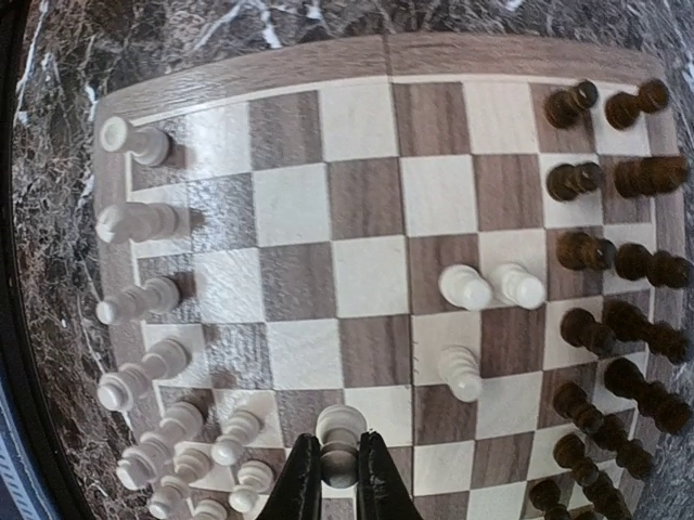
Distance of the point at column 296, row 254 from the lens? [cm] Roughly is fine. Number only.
15

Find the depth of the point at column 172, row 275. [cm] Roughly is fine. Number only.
15

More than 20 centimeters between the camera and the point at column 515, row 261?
no

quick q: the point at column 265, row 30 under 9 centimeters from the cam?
no

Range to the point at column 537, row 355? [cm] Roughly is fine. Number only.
14

